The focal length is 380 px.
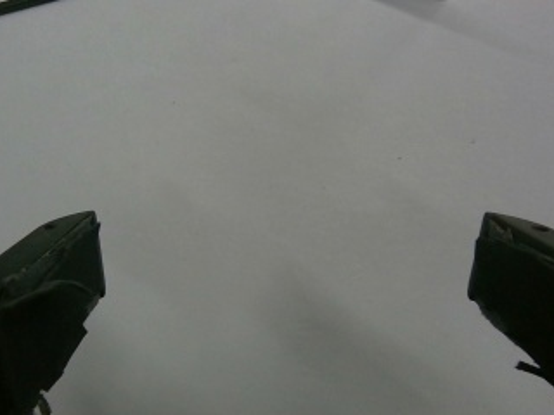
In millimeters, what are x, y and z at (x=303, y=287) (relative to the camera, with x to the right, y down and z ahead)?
(11, 33, 155)

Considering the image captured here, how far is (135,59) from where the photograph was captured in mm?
204

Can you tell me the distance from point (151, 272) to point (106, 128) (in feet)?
0.27

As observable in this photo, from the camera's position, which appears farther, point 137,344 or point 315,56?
point 315,56

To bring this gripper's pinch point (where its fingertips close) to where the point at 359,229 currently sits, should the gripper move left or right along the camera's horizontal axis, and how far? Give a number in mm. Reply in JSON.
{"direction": "right", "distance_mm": 35}

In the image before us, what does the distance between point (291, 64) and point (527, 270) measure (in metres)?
0.16

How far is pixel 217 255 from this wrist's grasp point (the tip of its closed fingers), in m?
0.06

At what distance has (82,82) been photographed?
7.74 inches

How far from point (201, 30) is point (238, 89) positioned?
50mm

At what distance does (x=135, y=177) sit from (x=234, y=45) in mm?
95

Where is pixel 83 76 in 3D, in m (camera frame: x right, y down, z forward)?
(-0.106, -0.072, 0.198)

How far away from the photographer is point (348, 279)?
6.19 inches

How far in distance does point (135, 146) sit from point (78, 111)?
1.57 inches

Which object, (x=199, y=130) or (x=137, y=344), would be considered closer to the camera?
(x=137, y=344)

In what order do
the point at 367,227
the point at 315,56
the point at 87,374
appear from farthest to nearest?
the point at 315,56, the point at 367,227, the point at 87,374

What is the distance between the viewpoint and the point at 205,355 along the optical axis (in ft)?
0.47

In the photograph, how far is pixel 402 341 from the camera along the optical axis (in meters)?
0.15

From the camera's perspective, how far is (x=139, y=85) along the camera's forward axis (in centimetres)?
19.7

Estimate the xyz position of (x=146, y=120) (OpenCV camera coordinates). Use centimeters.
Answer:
(-6.7, -4.5, 18.7)

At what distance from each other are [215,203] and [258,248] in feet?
0.10

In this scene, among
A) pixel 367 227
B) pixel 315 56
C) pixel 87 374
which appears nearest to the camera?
pixel 87 374

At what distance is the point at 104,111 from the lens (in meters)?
0.19

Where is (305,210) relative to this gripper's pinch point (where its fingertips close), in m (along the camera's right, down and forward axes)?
(0.012, -0.005, 0.057)

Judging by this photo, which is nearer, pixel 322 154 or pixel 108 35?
pixel 322 154

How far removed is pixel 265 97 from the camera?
0.642 ft

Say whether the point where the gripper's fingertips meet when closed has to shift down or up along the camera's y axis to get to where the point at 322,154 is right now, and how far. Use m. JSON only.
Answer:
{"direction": "up", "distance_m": 0.032}

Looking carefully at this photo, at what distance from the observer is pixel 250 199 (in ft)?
0.56
